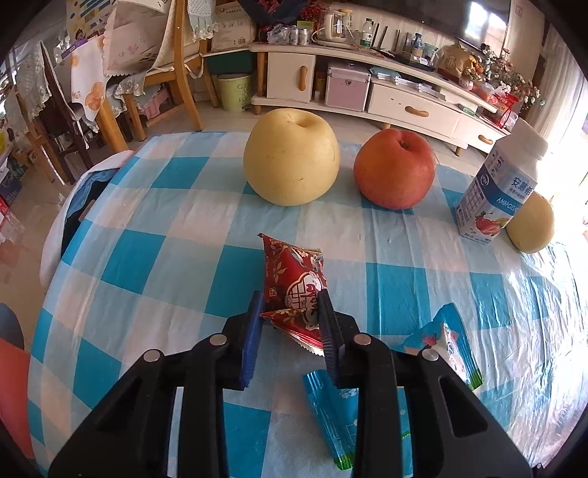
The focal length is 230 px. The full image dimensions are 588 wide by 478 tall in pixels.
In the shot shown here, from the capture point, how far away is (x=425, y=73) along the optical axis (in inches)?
30.39

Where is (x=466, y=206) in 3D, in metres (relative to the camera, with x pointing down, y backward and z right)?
(-0.035, -0.179, 0.182)

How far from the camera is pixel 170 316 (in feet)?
0.45

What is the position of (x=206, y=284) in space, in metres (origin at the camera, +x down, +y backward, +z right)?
(0.032, -0.153, -0.061)

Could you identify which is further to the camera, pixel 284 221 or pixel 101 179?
pixel 101 179

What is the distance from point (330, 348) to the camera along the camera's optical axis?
0.08m

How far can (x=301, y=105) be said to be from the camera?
1.08m

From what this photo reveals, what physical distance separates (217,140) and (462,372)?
0.34 metres

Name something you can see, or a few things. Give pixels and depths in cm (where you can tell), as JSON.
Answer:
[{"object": "yogurt bottle", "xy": [496, 191]}, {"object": "yellow pear", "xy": [292, 160], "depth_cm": 14.9}, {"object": "red snack wrapper", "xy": [294, 279], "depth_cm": 12.9}, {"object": "cabinet", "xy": [392, 105], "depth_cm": 96.2}, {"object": "red apple", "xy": [395, 169], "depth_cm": 15.9}]

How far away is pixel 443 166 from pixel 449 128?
1.15 m

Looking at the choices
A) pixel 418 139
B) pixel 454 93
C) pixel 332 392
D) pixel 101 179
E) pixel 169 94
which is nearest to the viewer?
pixel 332 392

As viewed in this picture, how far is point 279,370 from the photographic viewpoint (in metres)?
0.12

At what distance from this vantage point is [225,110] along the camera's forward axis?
1.25 m

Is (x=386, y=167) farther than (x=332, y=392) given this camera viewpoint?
Yes

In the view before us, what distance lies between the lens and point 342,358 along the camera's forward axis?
0.07 meters

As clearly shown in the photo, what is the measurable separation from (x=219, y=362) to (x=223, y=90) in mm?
1462

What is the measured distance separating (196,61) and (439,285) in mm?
1454

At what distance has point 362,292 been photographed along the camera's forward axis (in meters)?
0.15
